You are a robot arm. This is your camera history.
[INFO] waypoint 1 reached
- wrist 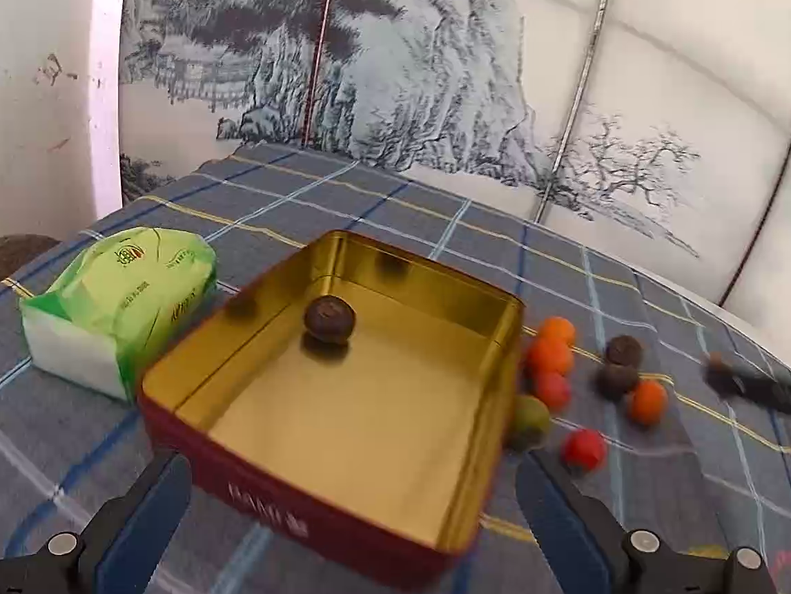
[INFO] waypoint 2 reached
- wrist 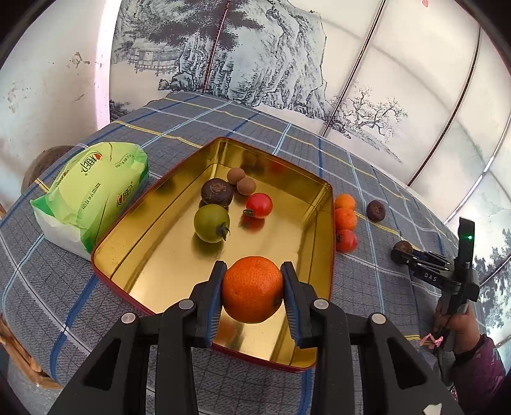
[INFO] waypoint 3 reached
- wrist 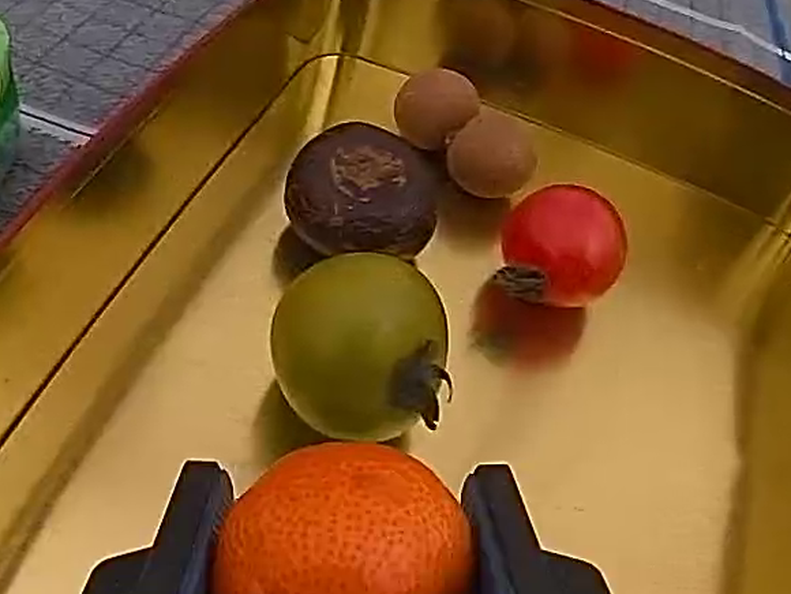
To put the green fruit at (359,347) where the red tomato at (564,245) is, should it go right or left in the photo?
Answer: Right.
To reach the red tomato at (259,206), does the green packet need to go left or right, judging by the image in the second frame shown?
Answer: Right.
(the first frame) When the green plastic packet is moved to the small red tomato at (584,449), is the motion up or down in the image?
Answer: Down.
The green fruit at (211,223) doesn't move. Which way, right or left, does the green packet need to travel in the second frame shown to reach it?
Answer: Right.
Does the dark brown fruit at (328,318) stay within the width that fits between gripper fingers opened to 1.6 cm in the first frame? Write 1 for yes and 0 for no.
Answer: 0
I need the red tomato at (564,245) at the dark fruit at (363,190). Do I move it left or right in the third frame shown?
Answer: Left.
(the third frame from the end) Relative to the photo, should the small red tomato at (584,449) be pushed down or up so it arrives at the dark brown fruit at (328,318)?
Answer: Up.
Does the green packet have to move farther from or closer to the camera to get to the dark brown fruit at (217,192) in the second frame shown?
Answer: Farther.
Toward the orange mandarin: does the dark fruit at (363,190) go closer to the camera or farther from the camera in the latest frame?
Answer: Closer.
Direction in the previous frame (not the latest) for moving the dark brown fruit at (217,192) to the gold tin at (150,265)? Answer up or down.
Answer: Down.
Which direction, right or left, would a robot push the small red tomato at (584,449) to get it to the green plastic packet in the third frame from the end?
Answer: Left.
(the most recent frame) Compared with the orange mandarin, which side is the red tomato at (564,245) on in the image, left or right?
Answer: Right.
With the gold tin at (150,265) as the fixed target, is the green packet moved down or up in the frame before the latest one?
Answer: Down.
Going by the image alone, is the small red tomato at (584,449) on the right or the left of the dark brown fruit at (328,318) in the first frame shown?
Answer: Right.
